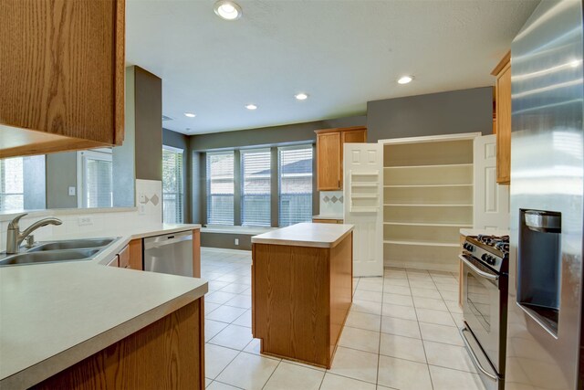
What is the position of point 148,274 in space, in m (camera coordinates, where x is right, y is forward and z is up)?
(-0.61, 1.08, -0.34)

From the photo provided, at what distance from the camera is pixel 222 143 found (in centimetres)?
577

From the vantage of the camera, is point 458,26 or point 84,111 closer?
point 84,111

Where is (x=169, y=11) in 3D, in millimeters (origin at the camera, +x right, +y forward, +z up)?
(-978, 2037, 1461)

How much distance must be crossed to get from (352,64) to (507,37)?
1.43 metres

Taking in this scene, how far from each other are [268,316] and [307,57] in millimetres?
2563

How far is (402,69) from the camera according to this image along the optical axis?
301cm

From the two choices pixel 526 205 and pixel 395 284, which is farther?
pixel 395 284

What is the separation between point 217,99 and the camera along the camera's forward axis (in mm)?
3875

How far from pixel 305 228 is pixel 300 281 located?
0.72 meters

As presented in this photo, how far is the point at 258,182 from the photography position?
579 centimetres

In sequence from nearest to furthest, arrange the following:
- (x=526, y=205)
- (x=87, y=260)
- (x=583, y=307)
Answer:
(x=583, y=307) → (x=526, y=205) → (x=87, y=260)

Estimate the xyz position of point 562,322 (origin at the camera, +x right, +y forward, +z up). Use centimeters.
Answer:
(95, 89, -45)

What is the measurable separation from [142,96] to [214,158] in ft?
10.5

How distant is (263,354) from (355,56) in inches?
117

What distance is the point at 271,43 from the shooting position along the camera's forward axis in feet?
8.13

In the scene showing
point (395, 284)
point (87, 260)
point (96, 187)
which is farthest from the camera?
point (96, 187)

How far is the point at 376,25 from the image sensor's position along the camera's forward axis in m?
2.22

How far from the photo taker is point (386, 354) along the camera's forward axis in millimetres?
2039

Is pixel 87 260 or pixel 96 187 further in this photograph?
pixel 96 187

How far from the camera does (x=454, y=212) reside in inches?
166

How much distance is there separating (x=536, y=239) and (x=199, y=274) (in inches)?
118

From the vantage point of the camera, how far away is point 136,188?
289 cm
